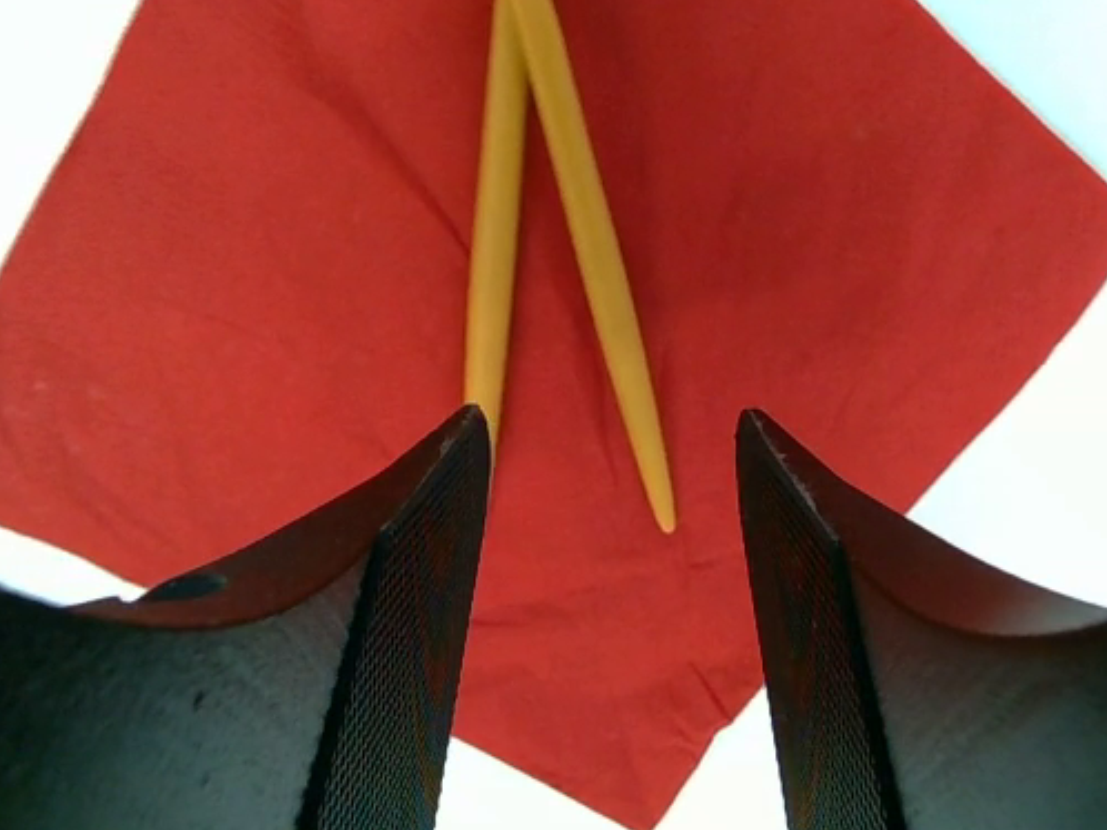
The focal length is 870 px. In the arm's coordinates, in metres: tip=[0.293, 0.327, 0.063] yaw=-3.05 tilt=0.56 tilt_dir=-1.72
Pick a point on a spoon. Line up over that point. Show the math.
Spoon: at (499, 214)
Where the gripper would land: (581, 339)
Error right in the image ≈ -0.016 m
Error up in the image ≈ 0.029 m
Image right, in the arm's axes = (cos(yaw), sin(yaw)) = (cos(-3.05), sin(-3.05)) = (-0.996, -0.091)
Image up, in the arm's axes = (-sin(yaw), cos(yaw)) = (0.091, -0.996)
Move = error right × image right + error up × image up = -0.016 × (-0.996, -0.091) + 0.029 × (0.091, -0.996) = (0.019, -0.027) m
Goal = tip + move = (0.293, 0.327) + (0.019, -0.027) = (0.312, 0.300) m
Distance to move = √(0.019² + (-0.027)²) = 0.033 m
Lined up already (within 0.02 m)? 0.033 ≥ 0.02, so no
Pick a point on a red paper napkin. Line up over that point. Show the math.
Red paper napkin: at (865, 236)
Where the gripper would land: (581, 339)
Error right in the image ≈ 0.063 m
Error up in the image ≈ 0.021 m
Image right, in the arm's axes = (cos(yaw), sin(yaw)) = (cos(-3.05), sin(-3.05)) = (-0.996, -0.091)
Image up, in the arm's axes = (-sin(yaw), cos(yaw)) = (0.091, -0.996)
Move = error right × image right + error up × image up = 0.063 × (-0.996, -0.091) + 0.021 × (0.091, -0.996) = (-0.061, -0.027) m
Goal = tip + move = (0.293, 0.327) + (-0.061, -0.027) = (0.232, 0.300) m
Distance to move = √((-0.061)² + (-0.027)²) = 0.067 m
Lined up already (within 0.02 m)? 0.067 ≥ 0.02, so no
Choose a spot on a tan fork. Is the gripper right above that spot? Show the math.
Tan fork: at (554, 125)
Where the gripper would land: (581, 339)
Error right in the image ≈ -0.005 m
Error up in the image ≈ 0.047 m
Image right, in the arm's axes = (cos(yaw), sin(yaw)) = (cos(-3.05), sin(-3.05)) = (-0.996, -0.091)
Image up, in the arm's axes = (-sin(yaw), cos(yaw)) = (0.091, -0.996)
Move = error right × image right + error up × image up = -0.005 × (-0.996, -0.091) + 0.047 × (0.091, -0.996) = (0.009, -0.046) m
Goal = tip + move = (0.293, 0.327) + (0.009, -0.046) = (0.302, 0.281) m
Distance to move = √(0.009² + (-0.046)²) = 0.047 m
Lined up (within 0.02 m)? 0.047 ≥ 0.02, so no
